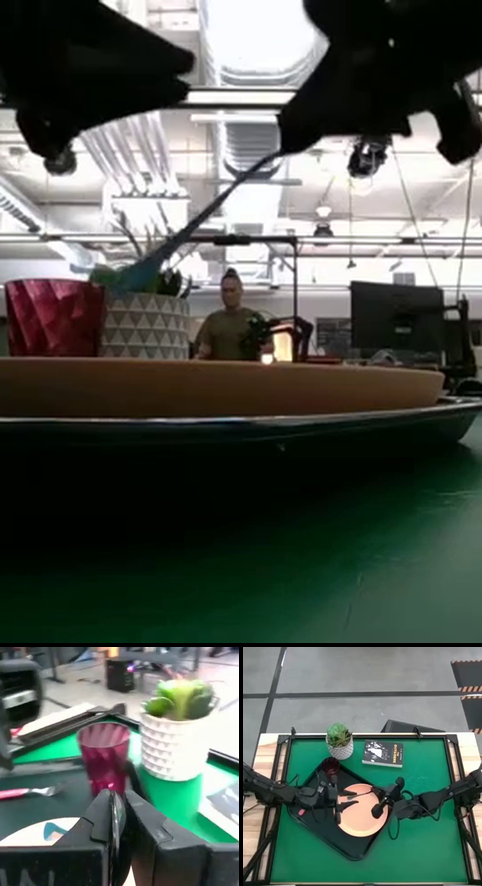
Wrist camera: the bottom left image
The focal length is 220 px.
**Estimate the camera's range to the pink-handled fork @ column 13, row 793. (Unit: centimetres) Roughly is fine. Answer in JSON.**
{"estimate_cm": 39}

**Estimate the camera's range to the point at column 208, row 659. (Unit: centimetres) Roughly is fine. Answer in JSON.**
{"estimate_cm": 464}

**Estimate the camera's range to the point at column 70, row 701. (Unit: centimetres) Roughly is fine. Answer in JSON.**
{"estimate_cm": 312}

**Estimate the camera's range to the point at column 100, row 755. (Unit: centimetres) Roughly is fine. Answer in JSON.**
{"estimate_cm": 33}

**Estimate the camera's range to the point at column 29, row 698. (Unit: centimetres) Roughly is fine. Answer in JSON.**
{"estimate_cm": 20}

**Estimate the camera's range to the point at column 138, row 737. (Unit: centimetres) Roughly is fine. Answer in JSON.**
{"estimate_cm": 56}

